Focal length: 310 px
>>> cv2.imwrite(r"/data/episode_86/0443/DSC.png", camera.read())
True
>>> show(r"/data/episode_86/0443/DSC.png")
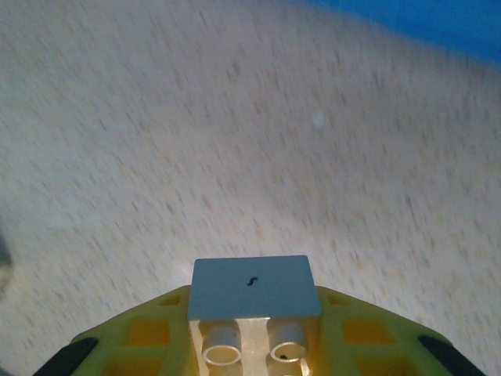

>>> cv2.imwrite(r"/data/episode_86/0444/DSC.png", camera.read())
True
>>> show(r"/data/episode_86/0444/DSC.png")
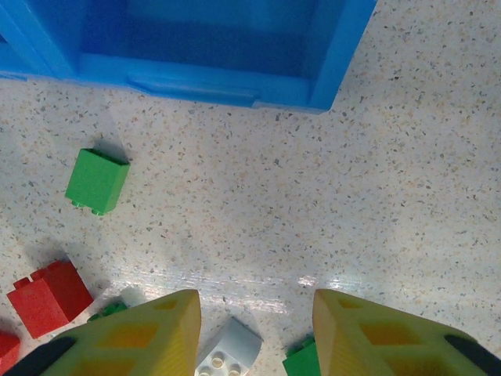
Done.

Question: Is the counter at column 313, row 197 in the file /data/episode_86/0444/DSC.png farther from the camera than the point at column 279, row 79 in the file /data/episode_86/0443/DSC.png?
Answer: yes

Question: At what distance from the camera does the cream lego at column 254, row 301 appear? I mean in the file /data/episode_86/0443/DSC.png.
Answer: 7.3 cm

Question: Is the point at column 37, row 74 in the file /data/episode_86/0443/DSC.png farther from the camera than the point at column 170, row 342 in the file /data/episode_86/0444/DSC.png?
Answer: yes

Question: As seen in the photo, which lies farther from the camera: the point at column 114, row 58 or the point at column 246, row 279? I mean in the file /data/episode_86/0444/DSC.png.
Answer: the point at column 246, row 279

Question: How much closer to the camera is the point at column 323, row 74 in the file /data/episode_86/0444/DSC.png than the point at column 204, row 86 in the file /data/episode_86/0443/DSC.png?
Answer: 6.3 cm

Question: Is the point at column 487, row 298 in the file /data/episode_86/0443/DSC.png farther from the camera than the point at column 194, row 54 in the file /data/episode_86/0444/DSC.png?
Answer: no

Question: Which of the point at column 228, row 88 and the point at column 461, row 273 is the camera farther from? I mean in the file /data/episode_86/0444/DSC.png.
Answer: the point at column 461, row 273

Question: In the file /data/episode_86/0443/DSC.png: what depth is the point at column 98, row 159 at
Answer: 22.8 cm

